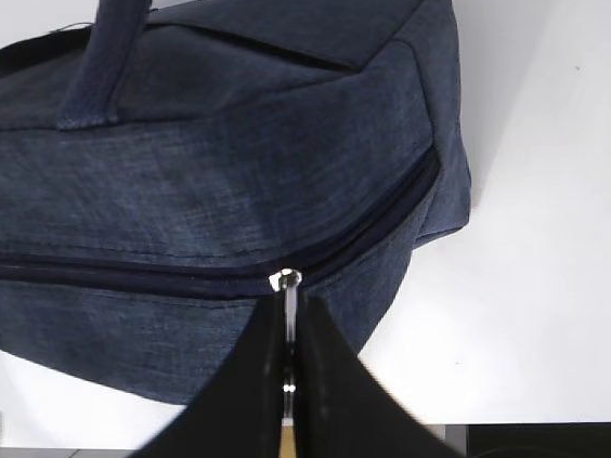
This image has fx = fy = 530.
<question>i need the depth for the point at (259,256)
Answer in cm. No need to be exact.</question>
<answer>16 cm</answer>
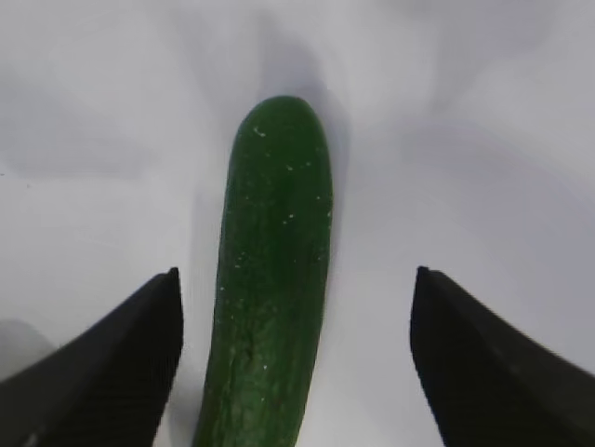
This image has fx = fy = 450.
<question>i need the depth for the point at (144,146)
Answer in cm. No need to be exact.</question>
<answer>19 cm</answer>
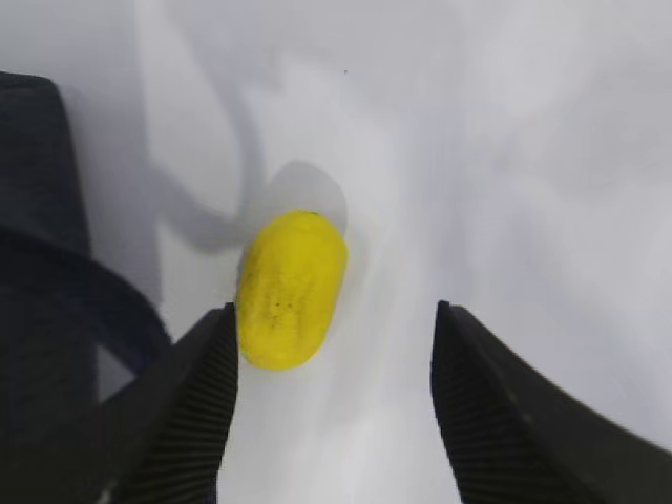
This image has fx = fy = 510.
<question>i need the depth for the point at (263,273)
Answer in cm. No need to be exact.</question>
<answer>23 cm</answer>
